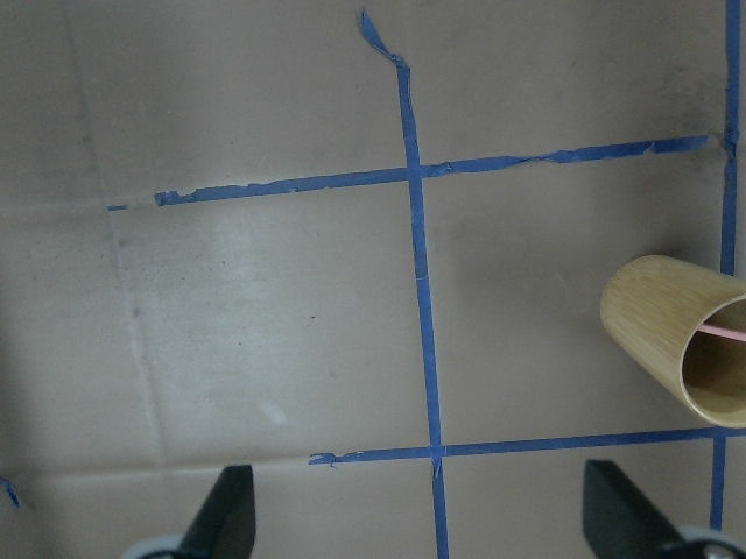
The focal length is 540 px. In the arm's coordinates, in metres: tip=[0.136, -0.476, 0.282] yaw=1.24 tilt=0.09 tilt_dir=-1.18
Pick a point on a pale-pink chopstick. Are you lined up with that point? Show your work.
Pale-pink chopstick: pixel (724, 331)
Going straight down, the gripper lands at: (414, 297)
Error right in the picture ≈ 0.199 m
Error up in the picture ≈ -0.008 m
Picture right, in the arm's axes = (cos(yaw), sin(yaw)) = (cos(1.24), sin(1.24)) = (0.325, 0.946)
Picture up, in the arm's axes = (-sin(yaw), cos(yaw)) = (-0.946, 0.325)
Move = error right · picture right + error up · picture up = 0.199 · (0.325, 0.946) + (-0.008) · (-0.946, 0.325) = (0.072, 0.186) m
Target = tip + move = (0.136, -0.476) + (0.072, 0.186) = (0.208, -0.290) m
Length of the move = √(0.072² + 0.186²) = 0.199 m
Lined up (within 0.02 m)? 0.199 ≥ 0.02, so no
